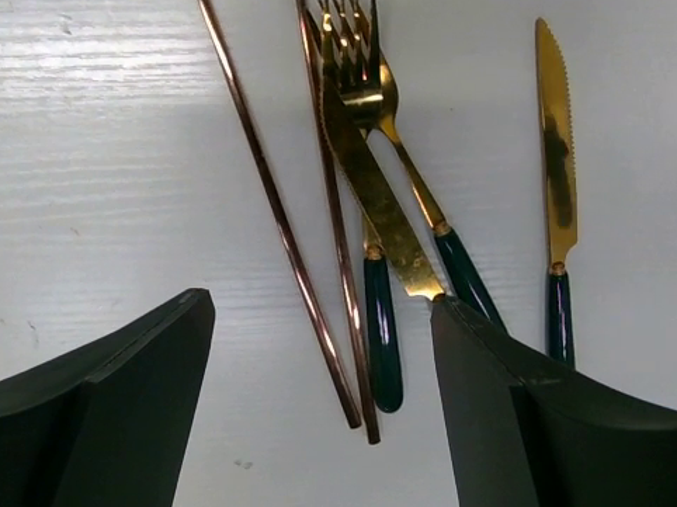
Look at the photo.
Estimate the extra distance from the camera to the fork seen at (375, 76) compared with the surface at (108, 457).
About 5.2 inches.
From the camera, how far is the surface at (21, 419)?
It's roughly 2.5 inches from the lens.
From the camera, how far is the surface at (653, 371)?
It's about 11.7 inches away.
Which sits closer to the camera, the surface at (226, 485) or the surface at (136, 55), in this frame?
The nearer one is the surface at (136, 55).
